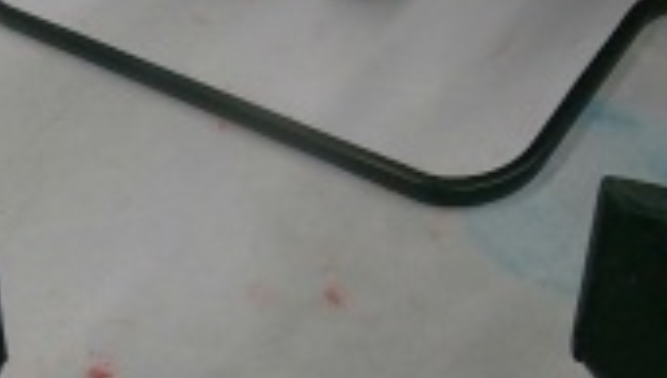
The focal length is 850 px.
- How far away from the viewer does point <419, 122> sit?
- ~18.1cm
- How far away from the viewer does point <473, 165> sit?
- ~17.2cm
- How far away from the viewer does point <107, 212> sit?
- ~17.6cm
- How far away from the viewer does point <501, 169> sit?
- ~17.1cm
- How far away from the viewer does point <189, 227> sit?
- ~17.2cm
